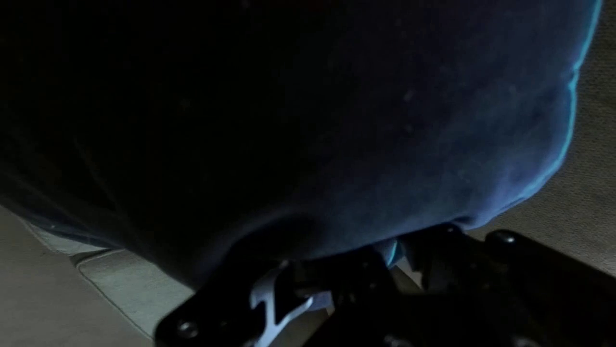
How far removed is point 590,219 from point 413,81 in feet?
1.047

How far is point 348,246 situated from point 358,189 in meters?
0.018

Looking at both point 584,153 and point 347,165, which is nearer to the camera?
point 347,165

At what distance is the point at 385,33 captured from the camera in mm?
102

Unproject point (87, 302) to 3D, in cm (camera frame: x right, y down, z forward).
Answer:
(-113.9, 65.3, 180.5)

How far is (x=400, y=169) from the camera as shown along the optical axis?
11.4 cm

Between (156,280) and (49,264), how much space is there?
96.5 centimetres

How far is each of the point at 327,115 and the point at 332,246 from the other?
0.042m

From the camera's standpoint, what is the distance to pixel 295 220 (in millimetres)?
115

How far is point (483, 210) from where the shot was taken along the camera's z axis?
0.124 m

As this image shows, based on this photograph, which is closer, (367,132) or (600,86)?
(367,132)

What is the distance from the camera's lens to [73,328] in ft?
6.471

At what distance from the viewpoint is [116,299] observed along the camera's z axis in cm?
85.7

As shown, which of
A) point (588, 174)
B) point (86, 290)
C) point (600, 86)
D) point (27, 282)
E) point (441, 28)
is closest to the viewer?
point (441, 28)

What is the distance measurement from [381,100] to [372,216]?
0.123 ft

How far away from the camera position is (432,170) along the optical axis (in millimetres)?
116

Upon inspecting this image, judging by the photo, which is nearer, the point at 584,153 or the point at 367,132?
the point at 367,132

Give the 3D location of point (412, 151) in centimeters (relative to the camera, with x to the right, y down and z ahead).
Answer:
(3.2, -0.8, 11.3)

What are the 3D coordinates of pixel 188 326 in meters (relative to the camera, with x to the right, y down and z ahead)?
(-0.028, 0.035, 0.081)

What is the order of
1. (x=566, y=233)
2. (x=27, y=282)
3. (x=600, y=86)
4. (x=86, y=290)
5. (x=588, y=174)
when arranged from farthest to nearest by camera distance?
(x=86, y=290) > (x=27, y=282) > (x=566, y=233) > (x=588, y=174) > (x=600, y=86)

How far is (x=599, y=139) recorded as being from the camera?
0.929ft

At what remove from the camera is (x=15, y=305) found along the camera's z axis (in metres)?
1.641

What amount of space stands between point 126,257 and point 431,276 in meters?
0.779
